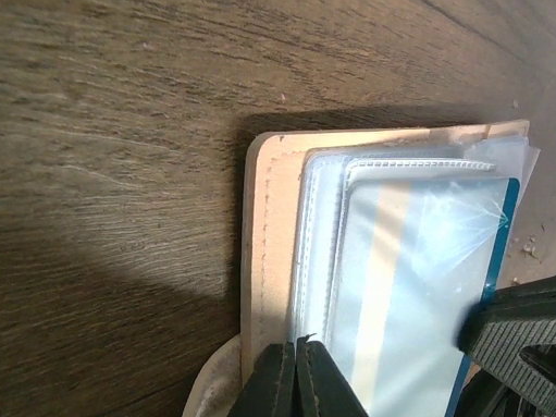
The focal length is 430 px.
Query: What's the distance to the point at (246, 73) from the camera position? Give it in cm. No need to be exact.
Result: About 8 cm
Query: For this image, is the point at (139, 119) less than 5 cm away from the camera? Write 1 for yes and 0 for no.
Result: 0
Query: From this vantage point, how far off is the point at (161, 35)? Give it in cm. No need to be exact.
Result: About 6 cm
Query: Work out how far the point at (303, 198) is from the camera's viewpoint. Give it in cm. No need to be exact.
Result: About 9 cm
